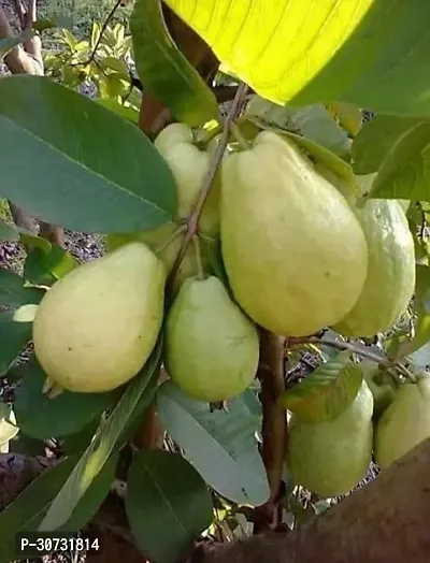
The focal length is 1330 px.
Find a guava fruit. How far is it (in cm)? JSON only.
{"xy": [288, 239], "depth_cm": 61.4}
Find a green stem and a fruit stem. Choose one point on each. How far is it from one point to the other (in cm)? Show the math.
Green stem: at (357, 351), depth ≈ 86.1 cm
Fruit stem: at (210, 179), depth ≈ 66.5 cm
Difference across the image ≈ 13.5 cm
Depth difference = 86.1 − 66.5 = 19.6 cm
Straight-line distance = √(difference across the image² + depth difference²) = √(13.5² + 19.6²) = 23.8 cm
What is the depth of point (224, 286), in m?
0.66
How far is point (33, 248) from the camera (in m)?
0.92
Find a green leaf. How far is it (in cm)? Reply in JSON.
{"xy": [103, 444], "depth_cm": 65.2}
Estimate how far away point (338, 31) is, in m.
0.49
